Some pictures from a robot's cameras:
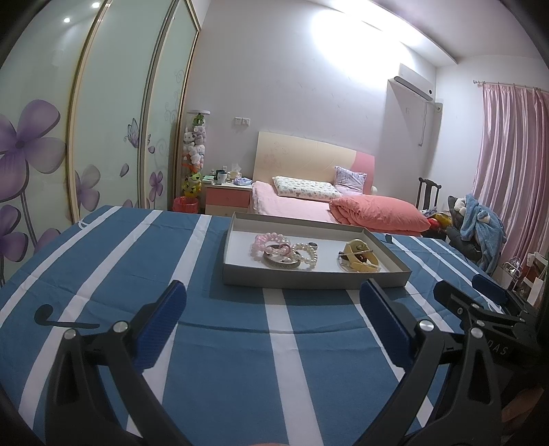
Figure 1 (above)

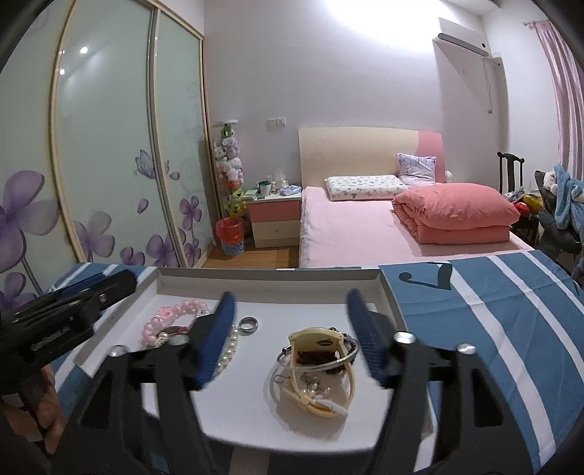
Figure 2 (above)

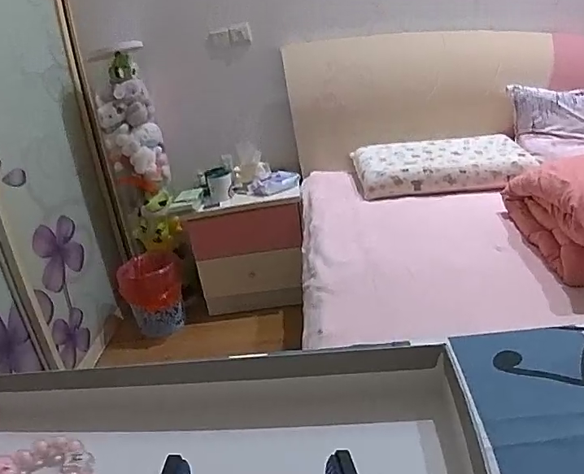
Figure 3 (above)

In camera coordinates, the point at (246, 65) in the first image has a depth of 72.1 in.
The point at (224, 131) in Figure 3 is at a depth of 84.9 in.
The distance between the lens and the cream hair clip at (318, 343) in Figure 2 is 7.1 in.
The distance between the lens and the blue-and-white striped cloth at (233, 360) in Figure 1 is 6.8 in.
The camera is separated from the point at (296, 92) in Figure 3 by 80.1 in.
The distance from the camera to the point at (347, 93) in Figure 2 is 69.2 in.
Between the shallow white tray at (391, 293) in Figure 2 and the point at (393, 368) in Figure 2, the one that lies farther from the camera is the shallow white tray at (391, 293) in Figure 2.
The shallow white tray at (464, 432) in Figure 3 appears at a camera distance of 8.7 in.
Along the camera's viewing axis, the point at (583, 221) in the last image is 36.5 in out.
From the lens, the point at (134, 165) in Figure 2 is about 41.2 in away.
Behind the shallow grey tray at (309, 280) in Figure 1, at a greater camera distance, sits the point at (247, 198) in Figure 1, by 69.1 in.
